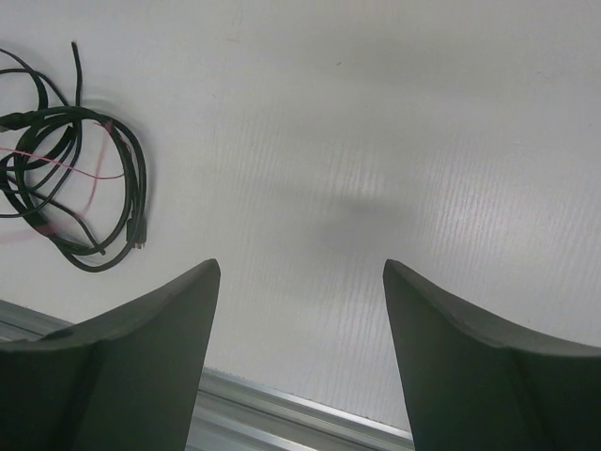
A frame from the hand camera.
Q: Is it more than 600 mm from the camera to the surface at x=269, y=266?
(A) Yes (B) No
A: (B) No
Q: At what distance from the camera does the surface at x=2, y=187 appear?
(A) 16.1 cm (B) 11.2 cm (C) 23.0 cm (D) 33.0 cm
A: (D) 33.0 cm
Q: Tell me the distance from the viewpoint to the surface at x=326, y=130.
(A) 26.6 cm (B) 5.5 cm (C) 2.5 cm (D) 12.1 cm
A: (A) 26.6 cm
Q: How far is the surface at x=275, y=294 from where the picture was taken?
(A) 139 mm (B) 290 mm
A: (B) 290 mm
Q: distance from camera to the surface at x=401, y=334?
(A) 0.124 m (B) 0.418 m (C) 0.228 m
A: (A) 0.124 m
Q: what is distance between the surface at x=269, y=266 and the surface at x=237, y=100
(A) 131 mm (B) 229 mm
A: (A) 131 mm
